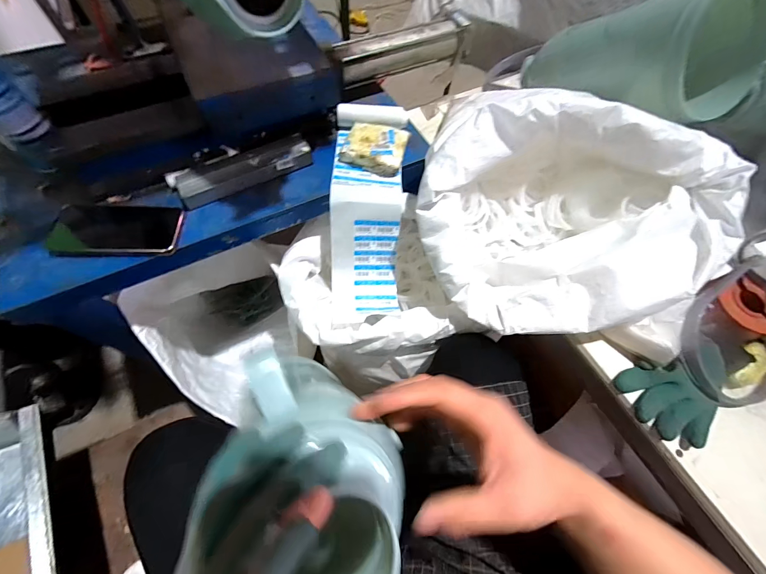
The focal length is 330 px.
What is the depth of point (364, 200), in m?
0.506
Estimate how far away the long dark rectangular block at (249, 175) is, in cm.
51.3
